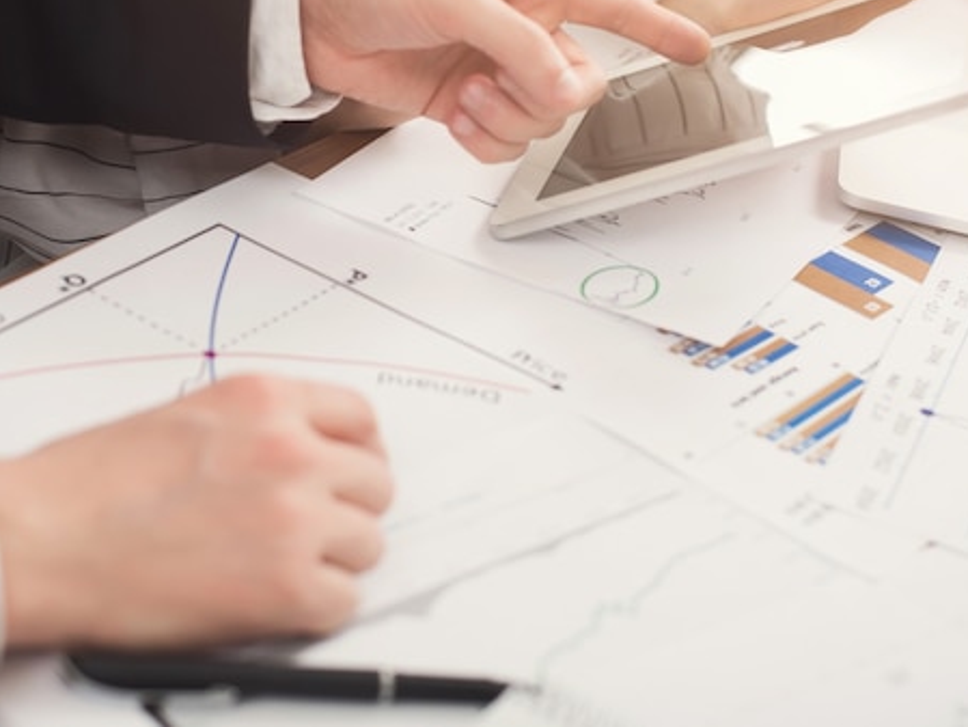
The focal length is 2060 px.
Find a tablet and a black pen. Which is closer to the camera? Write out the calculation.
Tablet: pixel (779, 93), depth ≈ 84.9 cm
Black pen: pixel (277, 678), depth ≈ 62.0 cm
Comparison: 62.0 < 84.9
Closer to the camera: black pen
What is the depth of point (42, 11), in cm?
89.2
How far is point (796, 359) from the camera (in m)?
0.778
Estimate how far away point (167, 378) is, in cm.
74.3
